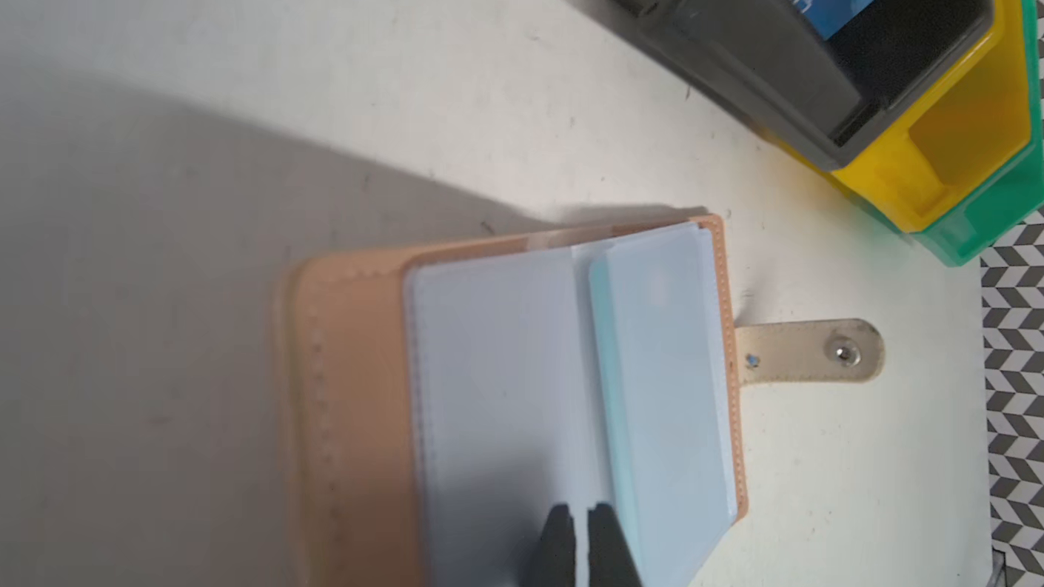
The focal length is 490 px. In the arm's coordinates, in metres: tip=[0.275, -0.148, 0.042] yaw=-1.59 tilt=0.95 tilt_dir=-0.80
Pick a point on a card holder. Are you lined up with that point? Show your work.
Card holder: at (345, 375)
Spot straight below the gripper: (534, 506)
Gap right in the picture: about -0.039 m
Gap up in the picture: about 0.026 m
Picture right, in the arm's axes = (cos(yaw), sin(yaw)) = (cos(-1.59), sin(-1.59)) = (-0.019, -1.000)
Picture up, in the arm's axes = (-sin(yaw), cos(yaw)) = (1.000, -0.019)
Move = gap right * picture right + gap up * picture up = -0.039 * (-0.019, -1.000) + 0.026 * (1.000, -0.019) = (0.027, 0.039) m
Goal = tip + move = (0.275, -0.148) + (0.027, 0.039) = (0.302, -0.109) m
Distance to move = sqrt(0.027^2 + 0.039^2) = 0.047 m
Lined up (within 0.02 m)? 0.047 >= 0.02, so no
